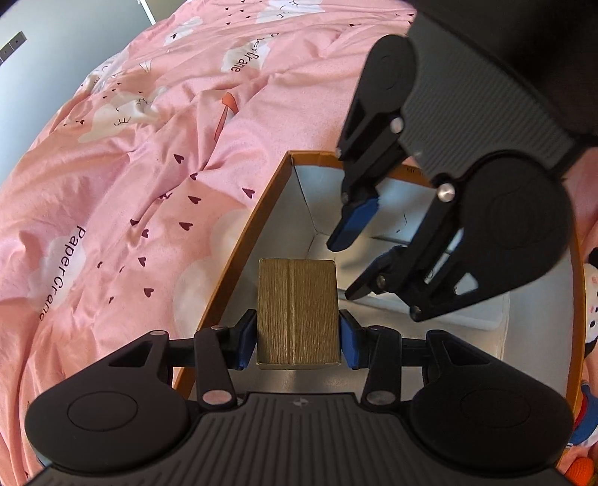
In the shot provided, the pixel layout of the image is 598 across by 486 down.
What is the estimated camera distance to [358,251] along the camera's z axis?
9.80 inches

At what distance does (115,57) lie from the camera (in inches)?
25.64

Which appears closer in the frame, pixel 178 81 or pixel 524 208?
pixel 524 208

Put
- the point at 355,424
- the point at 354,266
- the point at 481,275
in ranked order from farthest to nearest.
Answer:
the point at 354,266 > the point at 481,275 > the point at 355,424

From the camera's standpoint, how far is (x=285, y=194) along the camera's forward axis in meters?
0.20

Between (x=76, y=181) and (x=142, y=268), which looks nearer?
(x=142, y=268)

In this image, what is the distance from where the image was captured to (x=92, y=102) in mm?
533

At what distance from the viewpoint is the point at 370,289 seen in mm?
160

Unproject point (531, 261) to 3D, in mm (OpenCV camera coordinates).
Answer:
(71, 3, 64)

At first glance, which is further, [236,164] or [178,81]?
[178,81]

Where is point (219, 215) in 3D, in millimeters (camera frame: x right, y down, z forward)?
(-84, -37, 283)

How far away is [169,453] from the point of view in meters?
0.04

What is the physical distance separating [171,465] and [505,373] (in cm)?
8.3

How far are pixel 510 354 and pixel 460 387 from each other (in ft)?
0.60

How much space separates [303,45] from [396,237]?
0.35 meters

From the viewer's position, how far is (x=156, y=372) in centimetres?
6.6

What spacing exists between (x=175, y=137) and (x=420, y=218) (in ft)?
1.01

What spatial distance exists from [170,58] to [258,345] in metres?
0.72

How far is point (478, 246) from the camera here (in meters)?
0.08

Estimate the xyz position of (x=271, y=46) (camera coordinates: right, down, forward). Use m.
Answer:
(-0.052, -0.370, 0.406)

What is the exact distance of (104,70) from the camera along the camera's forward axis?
639mm

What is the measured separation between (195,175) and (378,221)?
213 mm

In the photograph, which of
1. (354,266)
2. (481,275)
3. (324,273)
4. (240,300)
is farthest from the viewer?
(354,266)
